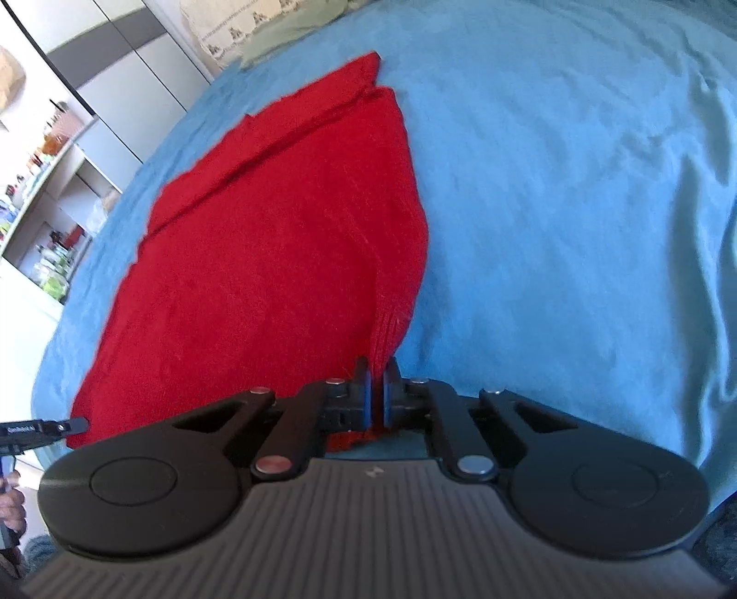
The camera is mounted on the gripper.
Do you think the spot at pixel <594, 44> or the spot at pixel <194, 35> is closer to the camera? the spot at pixel <594, 44>
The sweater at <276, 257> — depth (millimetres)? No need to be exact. about 257 millimeters
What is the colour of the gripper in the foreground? The gripper in the foreground is black.
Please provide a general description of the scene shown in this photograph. A red garment lies spread out on a blue bedcover, with part of its edge held between the fingers of a black gripper in the foreground. Part of another dark device, with a hand beside it, is visible at the left edge. White furniture and shelves holding various small items stand in the background.
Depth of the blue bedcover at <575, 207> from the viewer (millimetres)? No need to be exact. about 170 millimeters
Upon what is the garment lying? The garment is lying on a bedcover.
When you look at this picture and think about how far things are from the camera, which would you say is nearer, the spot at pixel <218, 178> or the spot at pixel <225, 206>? the spot at pixel <225, 206>
